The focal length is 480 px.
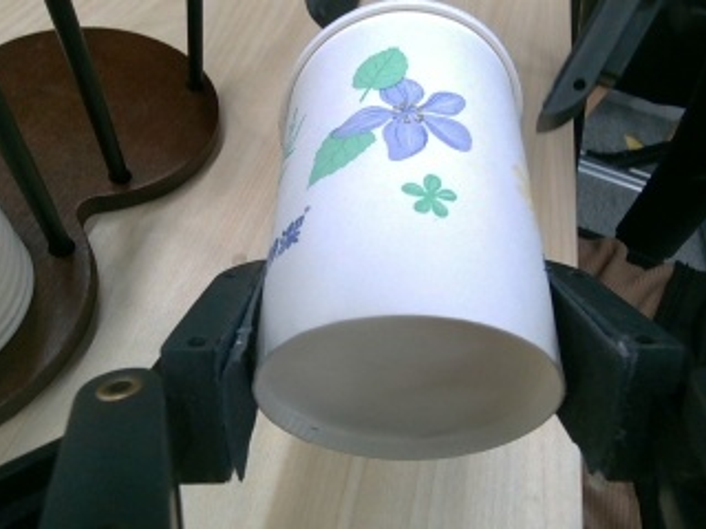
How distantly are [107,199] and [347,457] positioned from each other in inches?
5.28

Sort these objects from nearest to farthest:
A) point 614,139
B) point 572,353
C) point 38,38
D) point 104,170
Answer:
point 572,353 < point 104,170 < point 38,38 < point 614,139

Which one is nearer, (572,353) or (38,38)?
(572,353)

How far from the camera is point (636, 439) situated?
0.067 metres

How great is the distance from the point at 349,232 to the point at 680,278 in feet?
1.159

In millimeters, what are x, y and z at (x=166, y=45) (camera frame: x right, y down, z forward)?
(-93, -109, 237)

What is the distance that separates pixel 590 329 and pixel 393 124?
4.4 centimetres

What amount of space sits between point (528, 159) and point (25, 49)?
10.02 inches

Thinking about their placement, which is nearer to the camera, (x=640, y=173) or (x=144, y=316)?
(x=144, y=316)

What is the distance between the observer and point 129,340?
0.554ft

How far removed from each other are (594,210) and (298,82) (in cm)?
129.2

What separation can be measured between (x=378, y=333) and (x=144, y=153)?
173 millimetres

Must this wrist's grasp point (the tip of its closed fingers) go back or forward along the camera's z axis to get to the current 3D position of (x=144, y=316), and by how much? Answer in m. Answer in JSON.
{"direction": "forward", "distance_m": 0.061}

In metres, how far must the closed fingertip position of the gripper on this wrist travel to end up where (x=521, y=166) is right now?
0.043

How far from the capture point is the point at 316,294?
0.066 meters

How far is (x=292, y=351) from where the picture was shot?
0.068m

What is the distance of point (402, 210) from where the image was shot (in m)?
0.069

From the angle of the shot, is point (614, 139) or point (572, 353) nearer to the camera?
point (572, 353)

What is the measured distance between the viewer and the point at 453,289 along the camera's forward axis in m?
0.063

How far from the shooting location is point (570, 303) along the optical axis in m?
0.076

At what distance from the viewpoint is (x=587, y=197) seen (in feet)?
4.086

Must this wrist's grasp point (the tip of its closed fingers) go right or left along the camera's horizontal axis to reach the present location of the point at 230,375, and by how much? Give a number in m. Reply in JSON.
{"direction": "left", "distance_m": 0.027}

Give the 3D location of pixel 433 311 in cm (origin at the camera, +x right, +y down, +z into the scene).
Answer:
(1.0, 0.6, 6.1)

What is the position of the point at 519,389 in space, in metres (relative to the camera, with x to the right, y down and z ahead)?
(0.026, 0.019, 0.074)

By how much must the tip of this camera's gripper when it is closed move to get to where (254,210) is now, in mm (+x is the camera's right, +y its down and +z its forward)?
(-53, -31, 97)

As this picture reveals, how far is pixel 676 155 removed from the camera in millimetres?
411

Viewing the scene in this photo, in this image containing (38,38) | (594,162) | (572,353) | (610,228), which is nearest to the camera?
(572,353)
